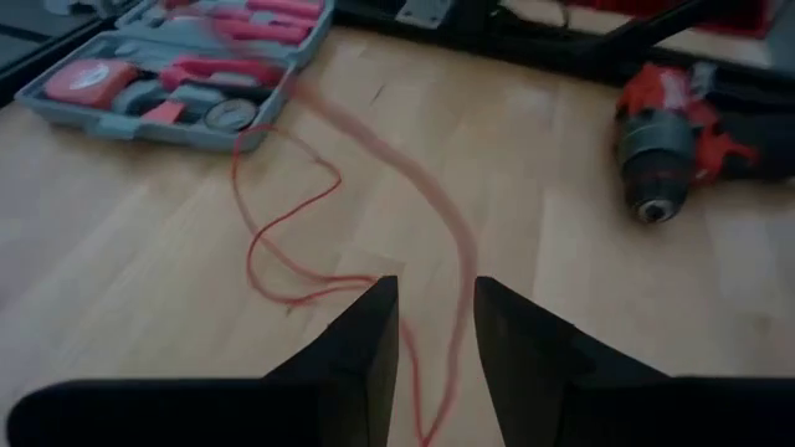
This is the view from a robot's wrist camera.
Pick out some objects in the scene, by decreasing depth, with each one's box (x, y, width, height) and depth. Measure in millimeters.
red string: [207, 17, 270, 430], 374 mm
gray tool case: [15, 0, 319, 151], 341 mm
red cordless drill: [616, 65, 179, 159], 300 mm

